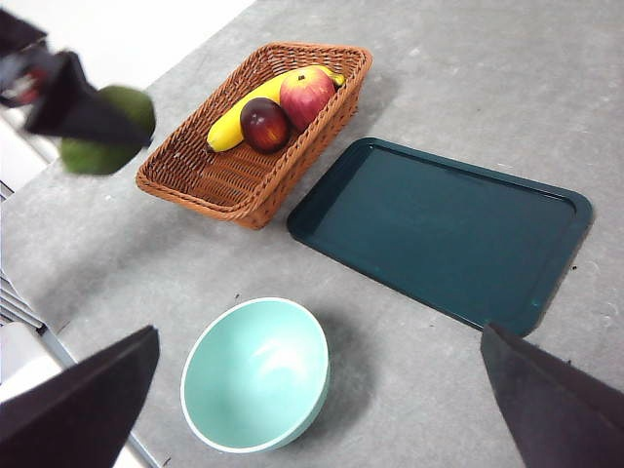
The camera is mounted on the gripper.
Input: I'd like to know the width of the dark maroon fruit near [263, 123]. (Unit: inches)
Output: 2.6 in.
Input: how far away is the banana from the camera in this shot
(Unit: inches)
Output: 22.0 in.
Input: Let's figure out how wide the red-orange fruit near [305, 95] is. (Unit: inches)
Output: 2.7 in.
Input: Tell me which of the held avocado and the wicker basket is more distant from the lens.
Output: The wicker basket.
